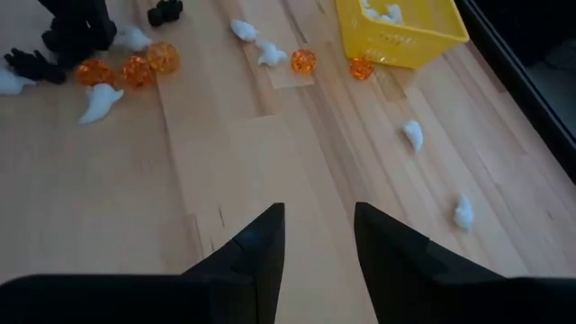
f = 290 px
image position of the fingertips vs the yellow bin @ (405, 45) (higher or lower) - Lower.
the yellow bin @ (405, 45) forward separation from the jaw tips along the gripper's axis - 20.4 centimetres.
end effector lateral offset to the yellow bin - Right: 9.8 centimetres.
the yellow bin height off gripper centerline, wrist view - Up: 6.3 centimetres.
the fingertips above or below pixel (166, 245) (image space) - Above.
